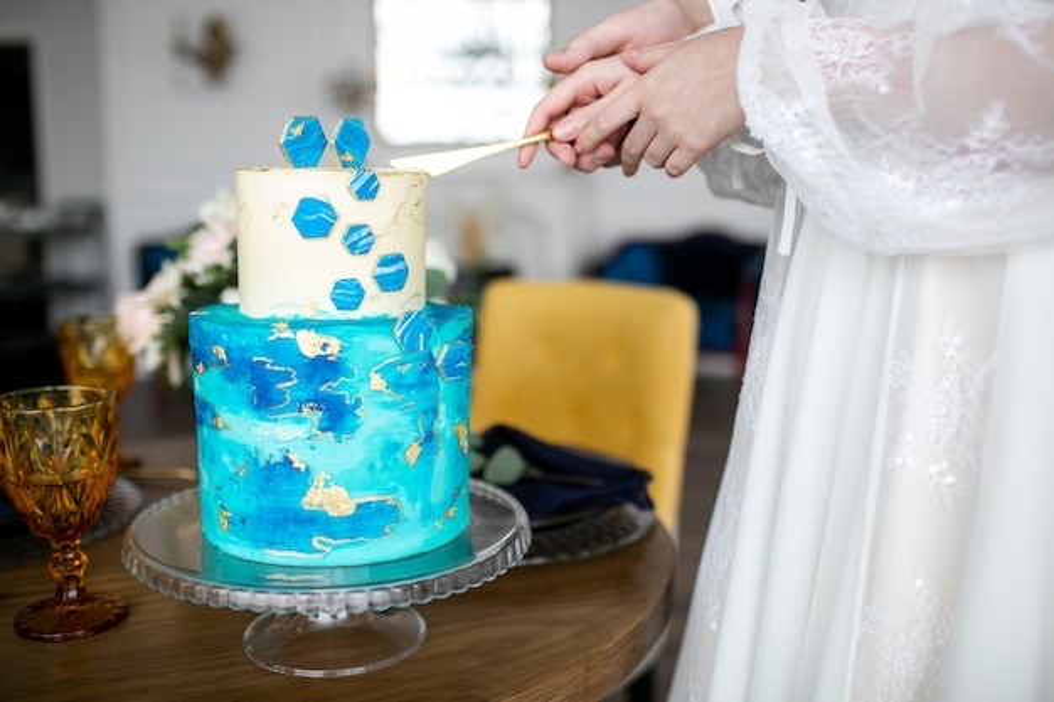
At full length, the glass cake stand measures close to 237 millimeters.
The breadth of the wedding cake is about 160 millimeters.
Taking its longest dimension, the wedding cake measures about 261 millimeters.
